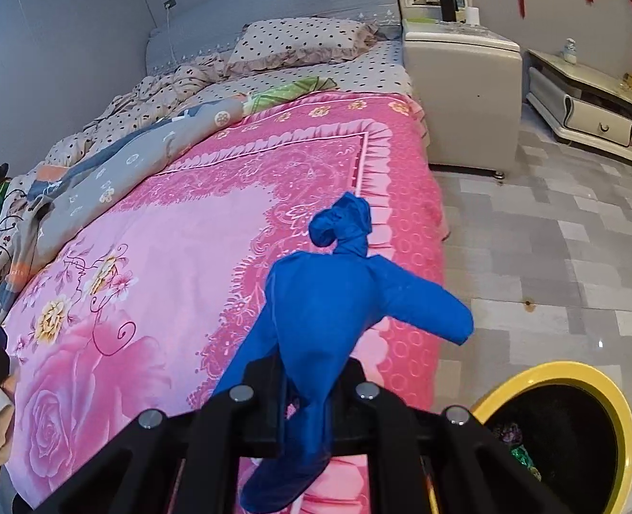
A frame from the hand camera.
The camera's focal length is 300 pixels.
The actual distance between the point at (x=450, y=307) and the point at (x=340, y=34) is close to 152.4 centimeters.
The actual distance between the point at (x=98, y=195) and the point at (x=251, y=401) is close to 77.0 centimeters.
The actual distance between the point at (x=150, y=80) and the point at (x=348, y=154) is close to 181.4 centimeters.
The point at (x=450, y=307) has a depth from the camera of 11.3 centimeters.
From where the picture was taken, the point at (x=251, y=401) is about 7.4 centimeters away.
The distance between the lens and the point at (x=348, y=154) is 42.8 centimeters.
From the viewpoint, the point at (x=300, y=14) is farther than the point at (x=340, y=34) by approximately 20.6 centimeters.
